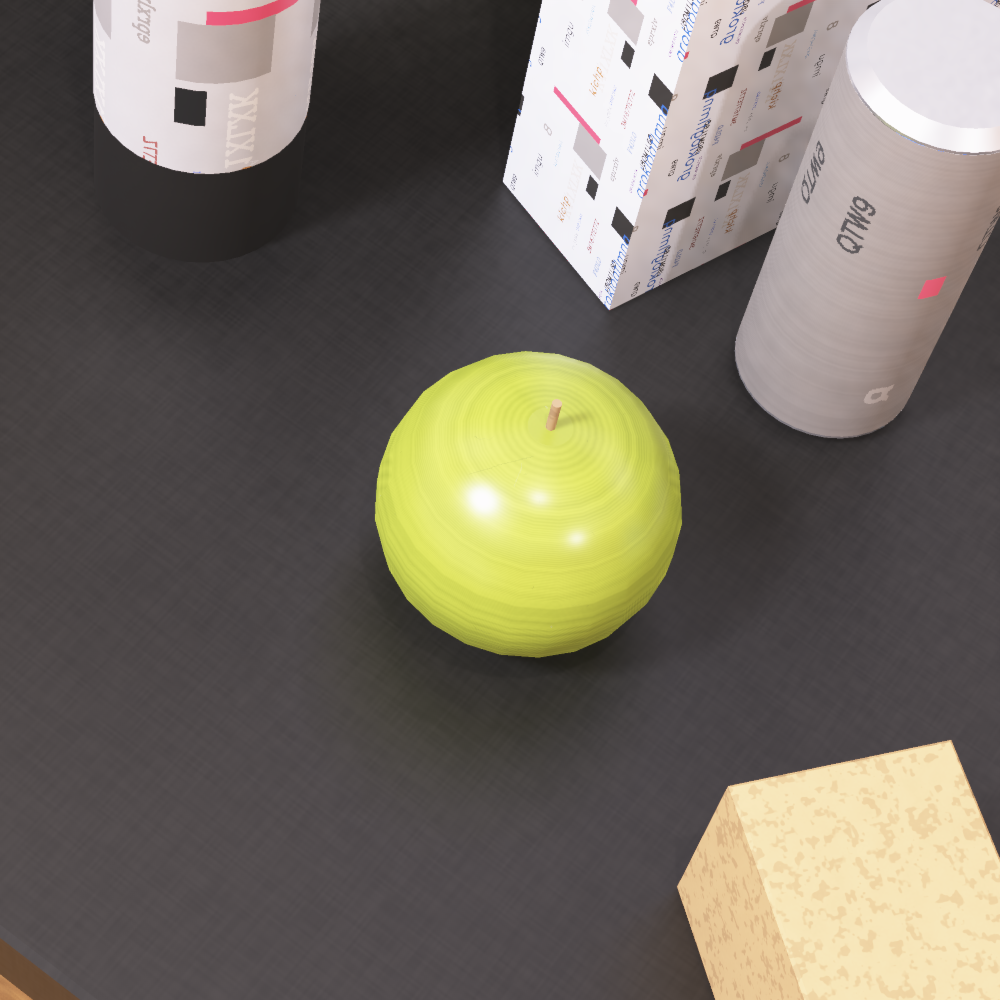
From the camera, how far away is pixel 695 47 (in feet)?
2.034

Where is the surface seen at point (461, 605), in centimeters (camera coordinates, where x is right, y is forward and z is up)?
(-1.0, 60.4, -2.6)

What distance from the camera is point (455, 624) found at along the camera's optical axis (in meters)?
0.612

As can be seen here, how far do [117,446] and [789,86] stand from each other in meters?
0.209

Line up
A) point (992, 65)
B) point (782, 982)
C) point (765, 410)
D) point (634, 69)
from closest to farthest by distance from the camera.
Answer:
1. point (782, 982)
2. point (992, 65)
3. point (634, 69)
4. point (765, 410)

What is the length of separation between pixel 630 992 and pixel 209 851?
0.110m

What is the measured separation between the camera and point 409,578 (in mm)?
612

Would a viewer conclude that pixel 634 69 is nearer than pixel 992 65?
No

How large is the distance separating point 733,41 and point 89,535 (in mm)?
213

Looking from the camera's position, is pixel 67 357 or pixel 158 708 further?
pixel 67 357

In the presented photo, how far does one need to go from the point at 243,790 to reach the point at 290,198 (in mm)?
183

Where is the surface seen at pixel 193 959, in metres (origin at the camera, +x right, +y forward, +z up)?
(-0.074, 0.590, -0.111)

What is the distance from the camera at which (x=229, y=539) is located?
2.145 feet

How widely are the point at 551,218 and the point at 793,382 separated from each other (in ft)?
0.299

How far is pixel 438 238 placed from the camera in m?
0.718

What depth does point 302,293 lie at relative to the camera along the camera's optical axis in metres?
0.700

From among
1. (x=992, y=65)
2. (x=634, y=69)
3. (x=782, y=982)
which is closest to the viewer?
(x=782, y=982)

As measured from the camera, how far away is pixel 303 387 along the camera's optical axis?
0.683 metres

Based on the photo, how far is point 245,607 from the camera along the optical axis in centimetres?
64.3

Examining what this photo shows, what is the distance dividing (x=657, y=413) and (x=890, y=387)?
0.066 meters

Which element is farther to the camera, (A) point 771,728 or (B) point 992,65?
(A) point 771,728

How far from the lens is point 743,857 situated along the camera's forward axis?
56.5cm

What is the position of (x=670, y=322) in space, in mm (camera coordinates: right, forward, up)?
(50, 713, 52)
